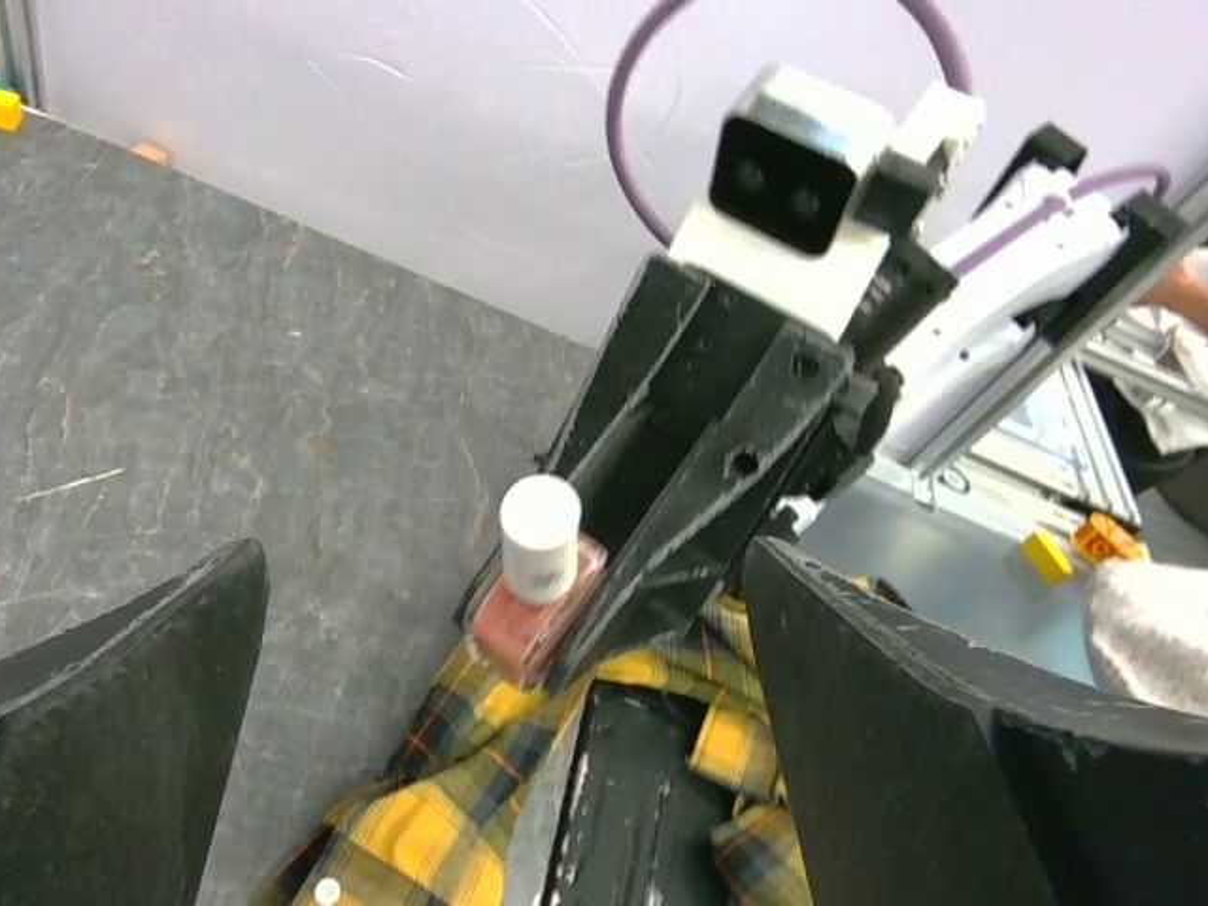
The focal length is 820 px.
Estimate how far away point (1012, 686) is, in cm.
8.2
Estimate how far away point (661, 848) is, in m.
0.53
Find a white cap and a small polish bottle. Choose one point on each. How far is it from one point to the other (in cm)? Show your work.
White cap: at (540, 508), depth ≈ 16.2 cm
Small polish bottle: at (546, 584), depth ≈ 17.7 cm
Gap in the image plane ≈ 1.7 cm
Depth gap = 17.7 - 16.2 = 1.5 cm
Total distance = √(gap in the image plane² + depth gap²) = √(1.7² + 1.5²) = 2.3 cm
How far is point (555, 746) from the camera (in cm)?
55.0
